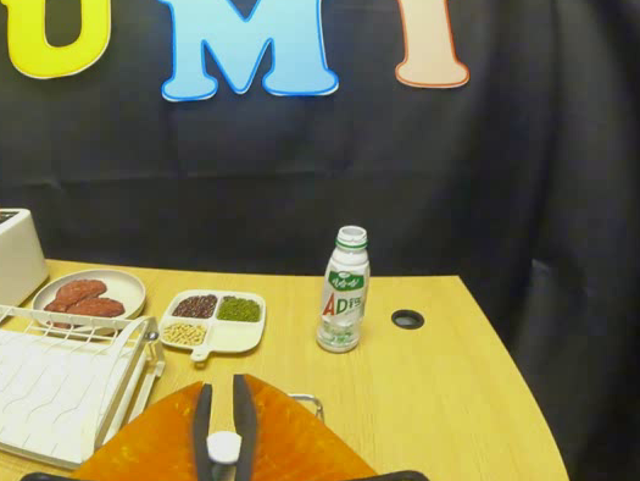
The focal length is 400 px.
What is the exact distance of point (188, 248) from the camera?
83.7 cm

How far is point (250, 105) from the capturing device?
73.3 cm

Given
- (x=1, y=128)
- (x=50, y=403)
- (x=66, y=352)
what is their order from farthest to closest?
(x=1, y=128)
(x=66, y=352)
(x=50, y=403)

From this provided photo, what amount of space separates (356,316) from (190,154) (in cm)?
49.8

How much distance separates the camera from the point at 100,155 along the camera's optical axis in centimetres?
73.1

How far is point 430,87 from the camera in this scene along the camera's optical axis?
74.9 centimetres

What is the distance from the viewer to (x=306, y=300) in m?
0.690

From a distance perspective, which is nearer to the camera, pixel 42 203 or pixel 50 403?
pixel 50 403

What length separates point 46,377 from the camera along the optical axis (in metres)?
0.396

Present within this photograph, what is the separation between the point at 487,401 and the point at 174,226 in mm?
702

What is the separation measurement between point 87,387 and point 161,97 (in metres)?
0.624

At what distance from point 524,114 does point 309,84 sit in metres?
0.484

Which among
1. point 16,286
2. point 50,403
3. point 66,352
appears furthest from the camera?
point 16,286

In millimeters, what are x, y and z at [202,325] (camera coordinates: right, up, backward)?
(-170, -147, -567)

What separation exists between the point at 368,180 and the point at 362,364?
0.443 metres

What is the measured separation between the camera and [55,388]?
38.3cm

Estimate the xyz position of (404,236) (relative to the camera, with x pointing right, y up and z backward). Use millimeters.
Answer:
(188, 9, -876)

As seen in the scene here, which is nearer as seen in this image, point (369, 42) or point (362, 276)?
point (362, 276)

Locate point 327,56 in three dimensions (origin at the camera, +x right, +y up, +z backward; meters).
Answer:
(0.032, 0.407, -0.708)

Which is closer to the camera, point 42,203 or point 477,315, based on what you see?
point 477,315

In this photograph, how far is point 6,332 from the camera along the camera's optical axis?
1.475 feet

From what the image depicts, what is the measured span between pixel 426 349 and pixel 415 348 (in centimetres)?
1.7

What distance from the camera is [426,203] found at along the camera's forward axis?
0.849 meters
